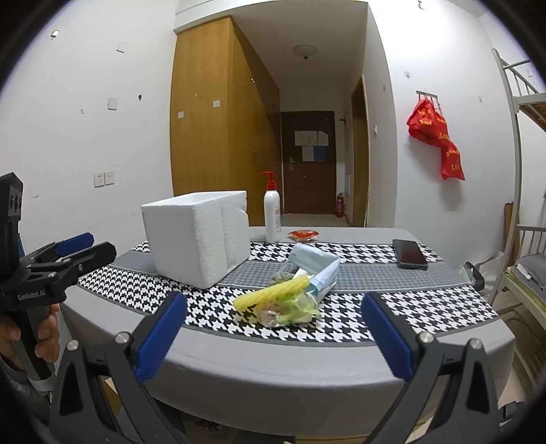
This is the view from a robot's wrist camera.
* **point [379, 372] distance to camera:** 7.0 in
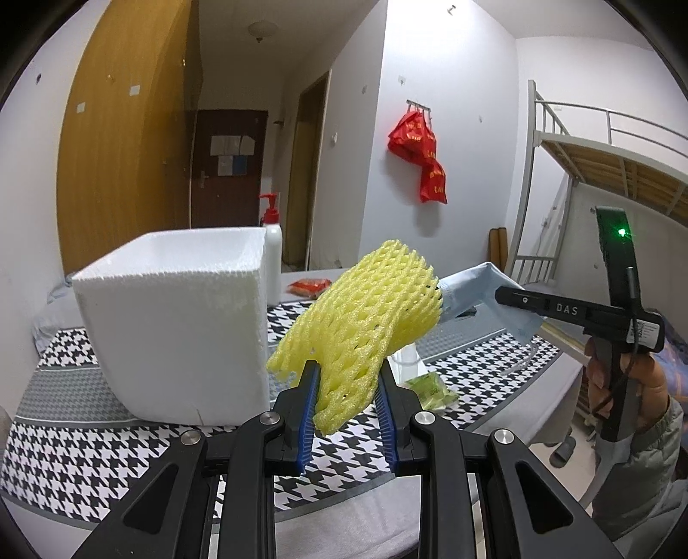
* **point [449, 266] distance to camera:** 79.5 in
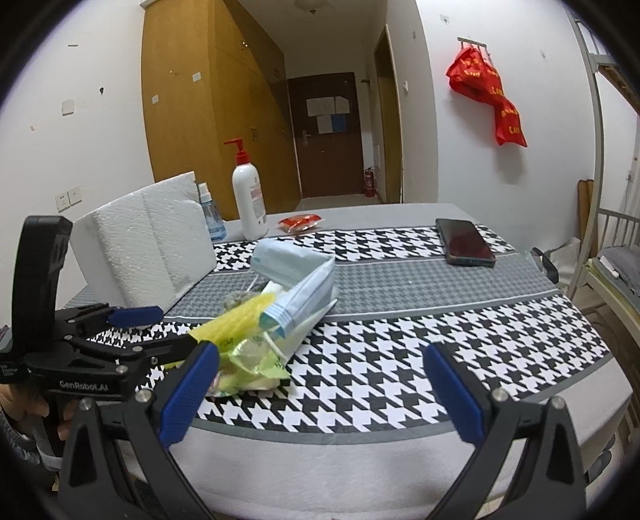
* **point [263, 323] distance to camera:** 6.9 in
